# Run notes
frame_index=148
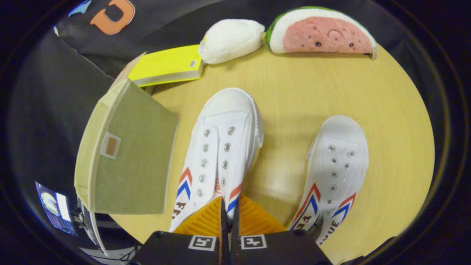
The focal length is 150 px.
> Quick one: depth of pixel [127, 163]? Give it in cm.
About 18.5 cm.
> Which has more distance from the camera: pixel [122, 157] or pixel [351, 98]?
Pixel [351, 98].
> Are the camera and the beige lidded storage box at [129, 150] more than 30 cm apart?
No.
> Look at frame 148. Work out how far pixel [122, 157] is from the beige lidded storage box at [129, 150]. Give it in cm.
About 2.1 cm.
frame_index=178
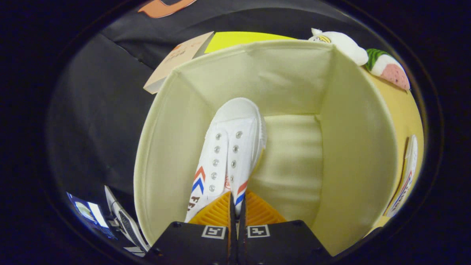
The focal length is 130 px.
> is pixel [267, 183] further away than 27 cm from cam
No.
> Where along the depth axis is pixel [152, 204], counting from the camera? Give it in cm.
About 8.6 cm.
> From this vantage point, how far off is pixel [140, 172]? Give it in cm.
About 8.7 cm.
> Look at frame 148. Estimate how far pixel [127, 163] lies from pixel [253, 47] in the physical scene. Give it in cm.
About 38.4 cm.
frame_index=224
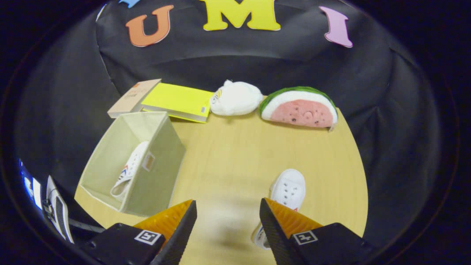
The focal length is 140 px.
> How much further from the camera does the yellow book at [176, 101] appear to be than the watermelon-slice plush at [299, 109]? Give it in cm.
About 7.9 cm.
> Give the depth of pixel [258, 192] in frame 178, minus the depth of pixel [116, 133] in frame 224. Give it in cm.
-13.5 cm.
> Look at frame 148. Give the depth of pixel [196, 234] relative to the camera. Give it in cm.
About 7.0 cm.
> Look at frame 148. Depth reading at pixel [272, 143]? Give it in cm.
About 23.3 cm.
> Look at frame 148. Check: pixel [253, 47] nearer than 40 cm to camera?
Yes.
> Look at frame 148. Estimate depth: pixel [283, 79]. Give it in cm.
About 28.8 cm.
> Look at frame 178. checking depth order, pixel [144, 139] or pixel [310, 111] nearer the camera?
Pixel [144, 139].
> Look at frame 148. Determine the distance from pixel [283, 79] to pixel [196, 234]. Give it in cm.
About 32.7 cm.
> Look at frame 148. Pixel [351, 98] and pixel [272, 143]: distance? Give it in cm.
About 19.3 cm.
